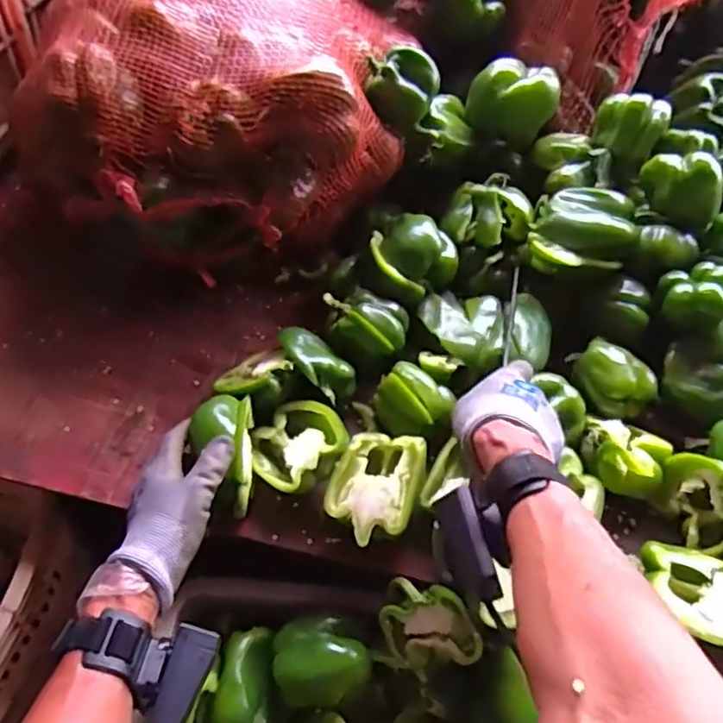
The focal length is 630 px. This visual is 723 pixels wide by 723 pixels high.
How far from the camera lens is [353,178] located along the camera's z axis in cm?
62.2

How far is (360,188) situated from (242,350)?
20.9 centimetres

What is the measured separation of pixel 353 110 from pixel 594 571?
43.5 cm

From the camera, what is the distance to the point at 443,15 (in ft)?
2.425

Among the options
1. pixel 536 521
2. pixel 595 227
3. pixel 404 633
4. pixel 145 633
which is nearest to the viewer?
pixel 536 521

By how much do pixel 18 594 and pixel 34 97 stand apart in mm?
565

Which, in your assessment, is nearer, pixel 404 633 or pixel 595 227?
pixel 404 633

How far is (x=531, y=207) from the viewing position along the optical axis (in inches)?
25.60

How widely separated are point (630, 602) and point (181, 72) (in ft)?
1.754

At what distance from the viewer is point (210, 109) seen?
1.789 feet

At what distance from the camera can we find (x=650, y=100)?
2.158 ft

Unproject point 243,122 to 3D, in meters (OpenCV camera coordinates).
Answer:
(-0.104, -0.211, 0.550)

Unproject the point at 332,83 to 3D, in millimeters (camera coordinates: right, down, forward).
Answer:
(-25, -242, 544)

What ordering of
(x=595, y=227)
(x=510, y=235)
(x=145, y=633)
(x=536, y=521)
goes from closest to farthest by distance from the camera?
(x=536, y=521) < (x=145, y=633) < (x=595, y=227) < (x=510, y=235)

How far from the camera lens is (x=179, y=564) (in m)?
0.442

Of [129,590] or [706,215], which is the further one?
[706,215]

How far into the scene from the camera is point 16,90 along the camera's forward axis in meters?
0.732

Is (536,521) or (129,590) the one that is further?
(129,590)

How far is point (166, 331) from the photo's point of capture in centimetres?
65.9

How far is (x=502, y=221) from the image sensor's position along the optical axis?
2.125ft

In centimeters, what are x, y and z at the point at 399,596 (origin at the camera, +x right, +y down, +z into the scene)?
(3.2, 19.8, 52.6)

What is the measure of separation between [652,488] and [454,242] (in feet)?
0.992
